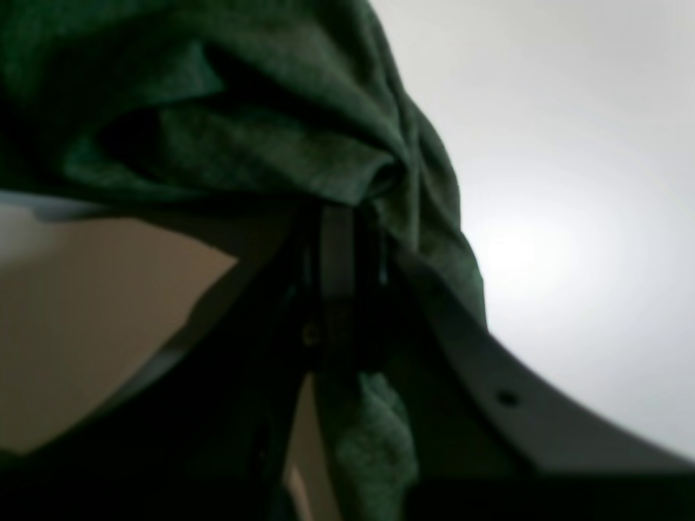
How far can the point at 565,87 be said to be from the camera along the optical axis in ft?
0.51

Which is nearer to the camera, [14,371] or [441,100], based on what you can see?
[14,371]

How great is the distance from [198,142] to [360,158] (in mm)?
41

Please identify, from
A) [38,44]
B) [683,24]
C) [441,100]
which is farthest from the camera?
[683,24]

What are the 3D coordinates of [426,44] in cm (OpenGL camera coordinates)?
(2.6, 7.1, -13.0)

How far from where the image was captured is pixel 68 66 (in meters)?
0.09

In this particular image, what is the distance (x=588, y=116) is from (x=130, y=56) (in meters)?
0.17

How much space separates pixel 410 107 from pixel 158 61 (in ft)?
0.21

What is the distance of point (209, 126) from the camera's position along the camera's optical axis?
95 mm

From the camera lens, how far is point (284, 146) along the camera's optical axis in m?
0.10

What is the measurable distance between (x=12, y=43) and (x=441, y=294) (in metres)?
0.10

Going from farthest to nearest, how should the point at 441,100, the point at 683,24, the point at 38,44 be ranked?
the point at 683,24
the point at 441,100
the point at 38,44

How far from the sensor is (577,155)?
0.529ft

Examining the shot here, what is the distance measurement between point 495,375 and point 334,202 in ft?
0.20

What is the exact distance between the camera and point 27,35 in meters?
0.08

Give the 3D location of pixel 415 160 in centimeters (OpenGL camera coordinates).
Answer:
(2.0, 2.9, -11.5)

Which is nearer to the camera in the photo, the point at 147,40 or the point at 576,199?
the point at 147,40

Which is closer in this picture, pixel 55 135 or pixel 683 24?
pixel 55 135

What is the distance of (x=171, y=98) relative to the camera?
91 millimetres

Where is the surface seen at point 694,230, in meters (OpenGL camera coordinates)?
(0.179, 0.015, -0.200)

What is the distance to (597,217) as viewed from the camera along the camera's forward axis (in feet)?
0.55

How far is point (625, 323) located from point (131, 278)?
0.660ft

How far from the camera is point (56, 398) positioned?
9.5 cm
